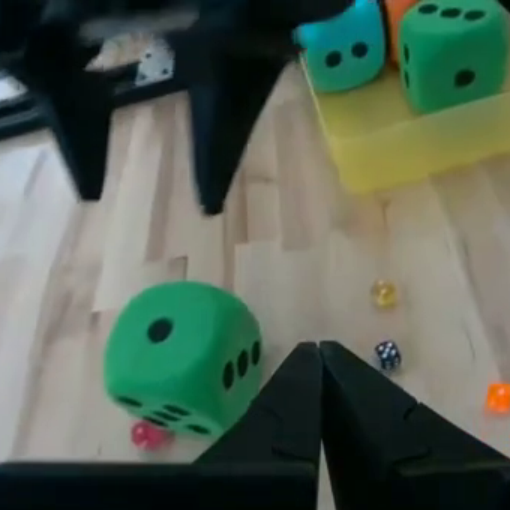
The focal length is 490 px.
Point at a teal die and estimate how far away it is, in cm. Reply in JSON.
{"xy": [342, 39], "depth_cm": 48.2}
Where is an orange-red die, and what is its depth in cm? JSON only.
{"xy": [500, 399], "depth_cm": 28.7}
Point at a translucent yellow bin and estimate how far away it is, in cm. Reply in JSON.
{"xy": [393, 147], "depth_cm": 39.4}
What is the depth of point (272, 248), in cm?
42.0
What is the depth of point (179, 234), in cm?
45.8
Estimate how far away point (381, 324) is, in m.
0.35
